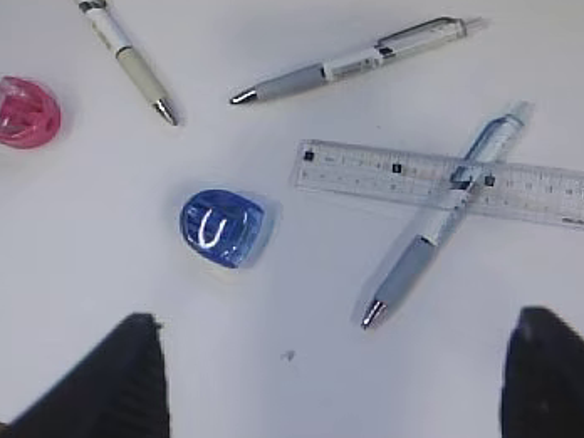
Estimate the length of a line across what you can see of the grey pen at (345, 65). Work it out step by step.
Physical size ≈ 14.5 cm
Endpoints: (234, 105), (475, 19)
Apparent size = √((475 − 234)² + (105 − 19)²) = 256 px
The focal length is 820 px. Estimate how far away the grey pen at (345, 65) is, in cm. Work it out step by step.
Distance from the camera = focal length × physical size / apparent size = 820 × 14.5 / 256 = 46.4 cm
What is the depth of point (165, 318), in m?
0.436
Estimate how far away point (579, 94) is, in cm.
45.2
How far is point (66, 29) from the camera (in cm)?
49.1
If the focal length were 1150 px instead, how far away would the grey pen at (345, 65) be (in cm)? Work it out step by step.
Distance from the camera = focal length × physical size / apparent size = 1150 × 14.5 / 256 = 65.1 cm
